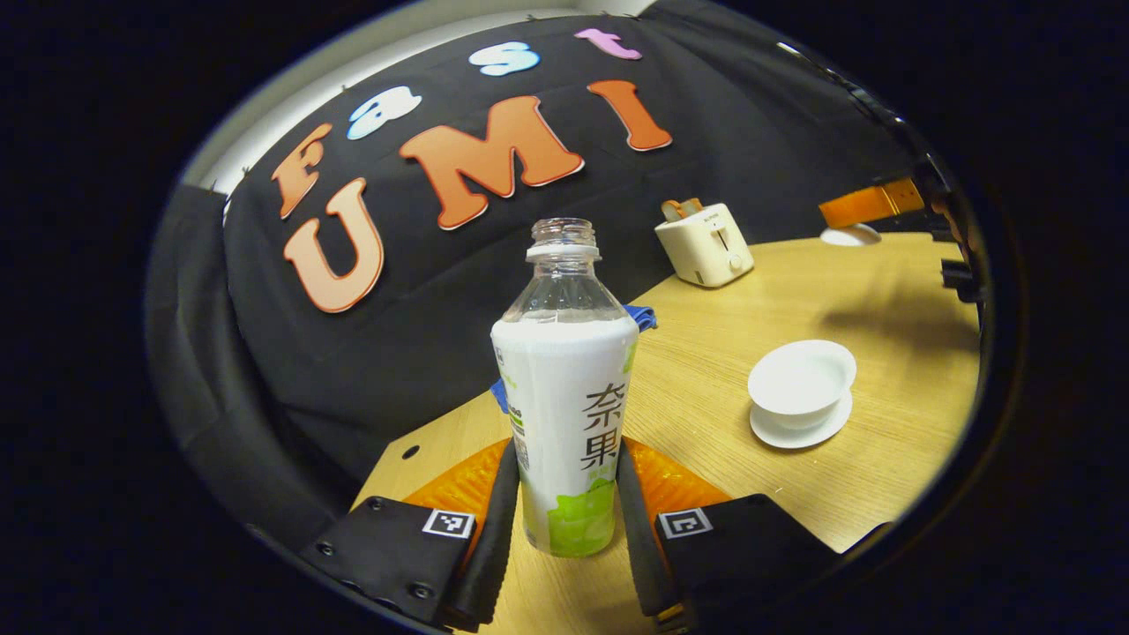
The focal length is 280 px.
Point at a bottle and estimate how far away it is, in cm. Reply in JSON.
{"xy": [566, 332], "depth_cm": 9.0}
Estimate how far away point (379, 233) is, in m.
0.49
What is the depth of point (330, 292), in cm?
47.5
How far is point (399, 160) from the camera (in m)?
0.47
